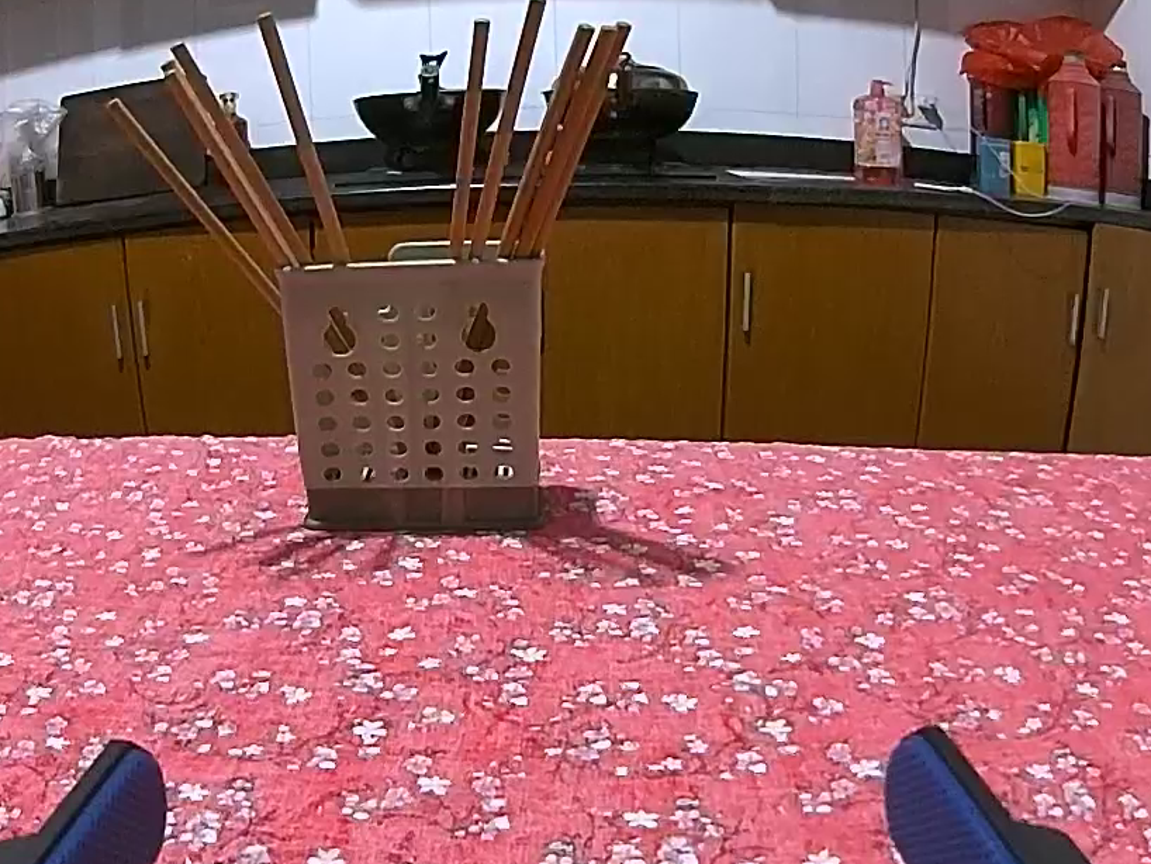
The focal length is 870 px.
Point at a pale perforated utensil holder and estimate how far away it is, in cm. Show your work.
Pixel: (407, 363)
Endpoints: (291, 394), (538, 394)
Size in pixels = 538 - 291 = 247 px
Actual size ≈ 12.9 cm
Distance from the camera = focal length × actual size / size in pixels = 870 × 12.9 / 247 = 45.4 cm
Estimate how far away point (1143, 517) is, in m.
0.45
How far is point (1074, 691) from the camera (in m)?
0.28
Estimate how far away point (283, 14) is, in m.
1.86
